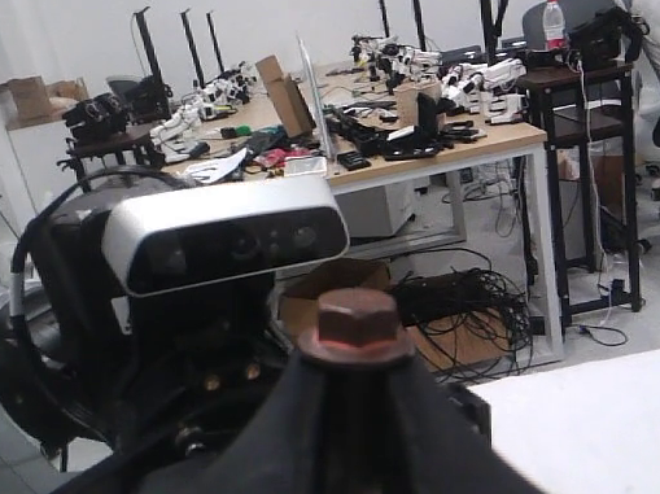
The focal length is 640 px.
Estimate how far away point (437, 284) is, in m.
2.20
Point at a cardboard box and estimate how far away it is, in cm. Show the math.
Position in the image: (30, 95)
Opposite edges: (24, 79), (37, 117)
Size in the image = sqrt((37 - 24)^2 + (117 - 79)^2) = 40 px
Physical size: about 22.7 cm
Depth = focal length * physical size / size in the image = 640 * 22.7 / 40 = 363.2 cm
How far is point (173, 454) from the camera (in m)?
0.19
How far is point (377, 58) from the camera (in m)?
3.53
